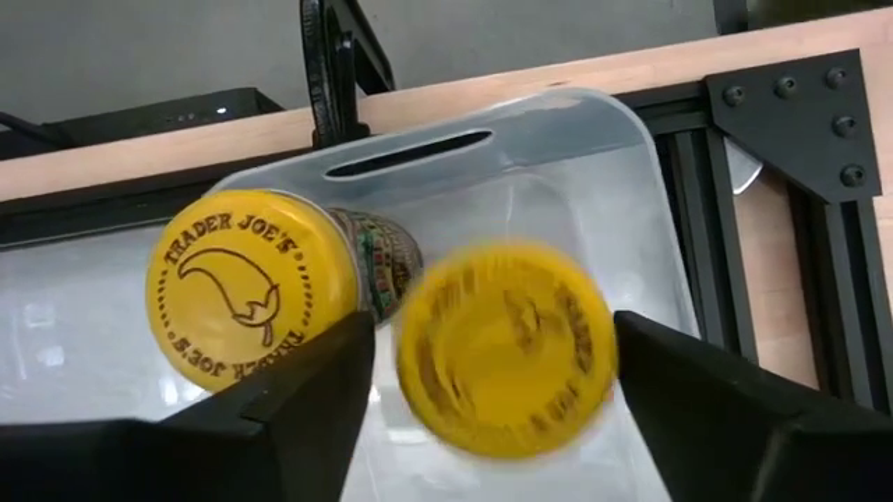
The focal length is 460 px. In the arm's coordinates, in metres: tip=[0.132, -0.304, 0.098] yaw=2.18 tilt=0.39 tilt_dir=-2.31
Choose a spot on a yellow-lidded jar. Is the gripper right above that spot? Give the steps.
Yellow-lidded jar: pixel (507, 343)
Spot straight below the gripper: (498, 330)
Offset right in the picture: about 0.002 m
Offset up in the picture: about -0.001 m
Picture right, in the arm's axes = (cos(yaw), sin(yaw)) = (cos(2.18), sin(2.18)) = (-0.572, 0.820)
Picture up, in the arm's axes = (-sin(yaw), cos(yaw)) = (-0.820, -0.572)
Move = offset right * picture right + offset up * picture up = 0.002 * (-0.572, 0.820) + (-0.001) * (-0.820, -0.572) = (0.000, 0.002) m
New position = tip + move = (0.132, -0.304) + (0.000, 0.002) = (0.132, -0.302) m
Length of the move = sqrt(0.000^2 + 0.002^2) = 0.002 m
Lined up (within 0.02 m)? 0.002 < 0.02, so yes
